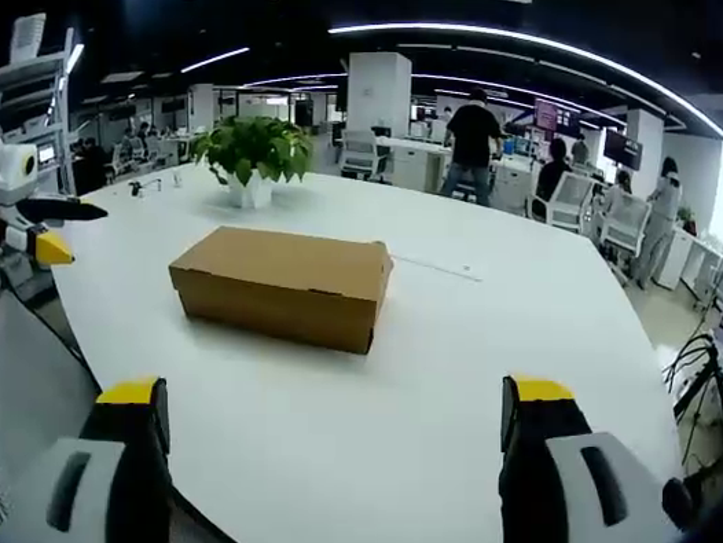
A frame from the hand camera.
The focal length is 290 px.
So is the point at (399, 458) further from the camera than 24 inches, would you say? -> no
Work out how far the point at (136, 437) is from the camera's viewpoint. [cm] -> It's roughly 5.6 centimeters from the lens.
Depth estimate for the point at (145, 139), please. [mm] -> About 4312 millimeters from the camera.
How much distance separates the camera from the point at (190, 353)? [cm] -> Its depth is about 33.1 centimeters.
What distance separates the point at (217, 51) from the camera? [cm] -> Depth: 393.1 centimeters.
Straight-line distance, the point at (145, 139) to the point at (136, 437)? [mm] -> Estimated: 6720 millimeters.
